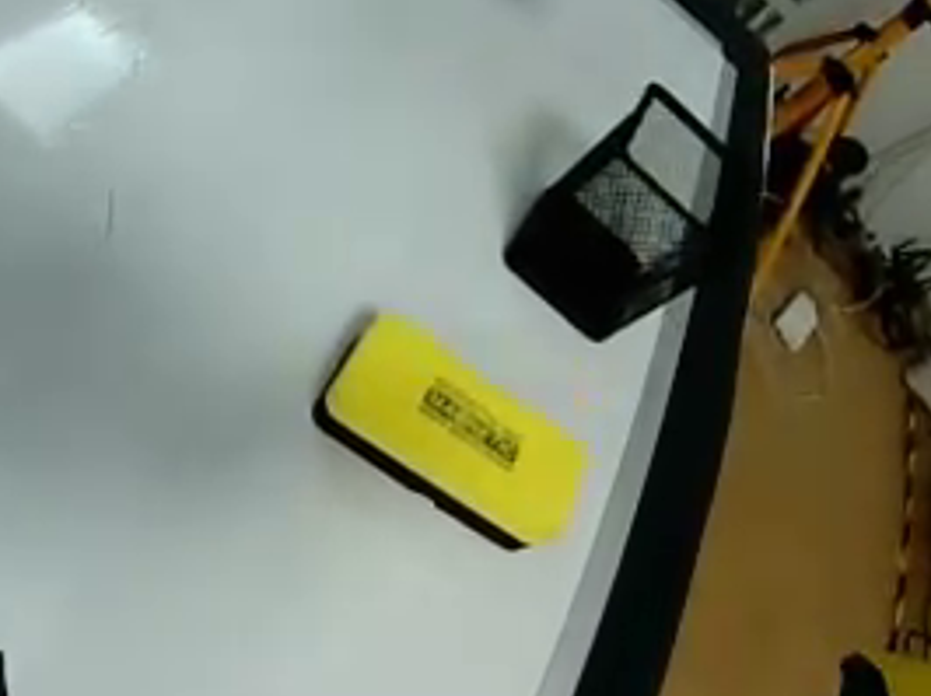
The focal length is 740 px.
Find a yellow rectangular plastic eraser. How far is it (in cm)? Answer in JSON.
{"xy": [411, 407], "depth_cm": 28.2}
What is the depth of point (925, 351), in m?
2.350
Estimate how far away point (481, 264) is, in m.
0.364
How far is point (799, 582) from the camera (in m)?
1.537
